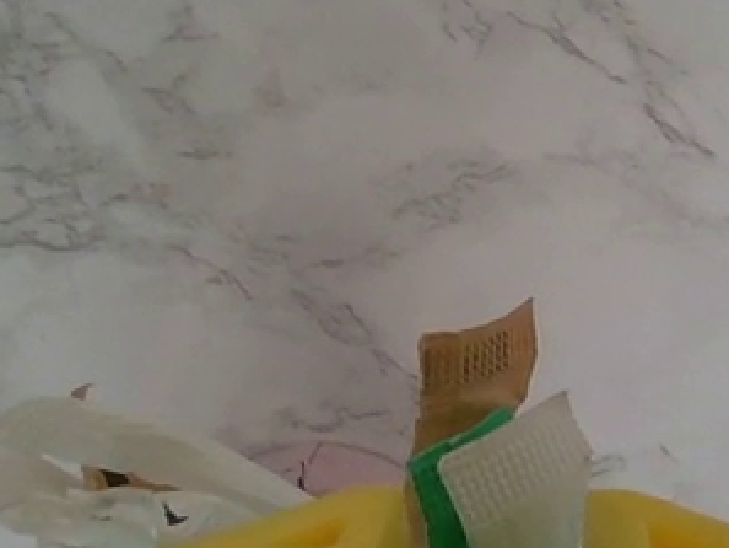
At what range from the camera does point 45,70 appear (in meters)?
0.322

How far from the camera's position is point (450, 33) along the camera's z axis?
0.327m

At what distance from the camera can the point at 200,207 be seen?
0.317 meters

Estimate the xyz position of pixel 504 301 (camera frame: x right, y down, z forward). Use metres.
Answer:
(0.047, 0.009, 0.315)

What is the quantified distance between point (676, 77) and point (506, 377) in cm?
25.5

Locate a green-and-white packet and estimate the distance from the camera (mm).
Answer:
[506, 500], 92 mm

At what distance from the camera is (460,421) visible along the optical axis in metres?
0.101

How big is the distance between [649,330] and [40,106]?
0.693 ft

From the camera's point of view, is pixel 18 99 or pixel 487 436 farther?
pixel 18 99

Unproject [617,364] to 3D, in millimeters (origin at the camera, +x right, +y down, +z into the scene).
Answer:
(84, 30, 314)

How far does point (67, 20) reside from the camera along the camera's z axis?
32.4 centimetres

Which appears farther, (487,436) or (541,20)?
(541,20)

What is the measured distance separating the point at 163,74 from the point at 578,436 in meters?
0.256

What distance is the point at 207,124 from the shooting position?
1.053 ft

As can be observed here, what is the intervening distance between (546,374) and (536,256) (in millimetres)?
39

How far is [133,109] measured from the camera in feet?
1.053

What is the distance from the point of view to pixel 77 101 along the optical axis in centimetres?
32.1
